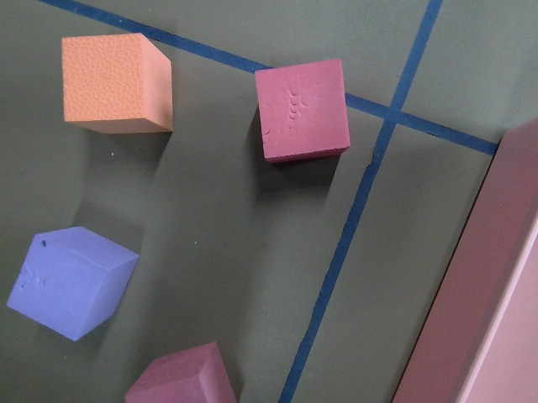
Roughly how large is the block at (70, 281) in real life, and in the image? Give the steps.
Actual size ≈ 8.0 cm
Opposite edges: (48, 326), (94, 233)
Apparent size = √((94 - 48)² + (326 - 233)²) = 104 px
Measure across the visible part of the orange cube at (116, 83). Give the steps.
Actual size ≈ 8.0 cm
Opposite edges: (63, 85), (170, 82)
Apparent size = √((170 - 63)² + (85 - 82)²) = 107 px
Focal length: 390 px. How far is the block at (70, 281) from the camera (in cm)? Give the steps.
Distance = focal length × actual size / apparent size = 390 × 8.0 / 104 = 30.0 cm
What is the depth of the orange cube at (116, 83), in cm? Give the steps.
Distance = focal length × actual size / apparent size = 390 × 8.0 / 107 = 29.2 cm
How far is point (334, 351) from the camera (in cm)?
32.8
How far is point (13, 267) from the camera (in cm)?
34.9
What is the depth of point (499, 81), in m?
0.311
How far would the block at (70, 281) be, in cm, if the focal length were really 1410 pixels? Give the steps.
Distance = focal length × actual size / apparent size = 1410 × 8.0 / 104 = 108.5 cm
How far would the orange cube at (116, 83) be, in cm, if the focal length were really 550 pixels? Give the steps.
Distance = focal length × actual size / apparent size = 550 × 8.0 / 107 = 41.1 cm
